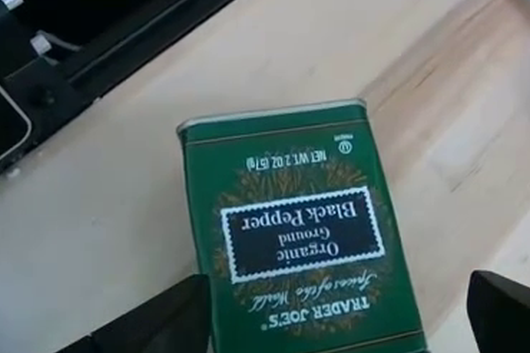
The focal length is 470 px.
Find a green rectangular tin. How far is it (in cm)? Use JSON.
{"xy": [317, 332], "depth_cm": 12.3}
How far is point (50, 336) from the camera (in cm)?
14.3
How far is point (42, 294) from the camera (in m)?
0.146
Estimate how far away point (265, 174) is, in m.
0.135
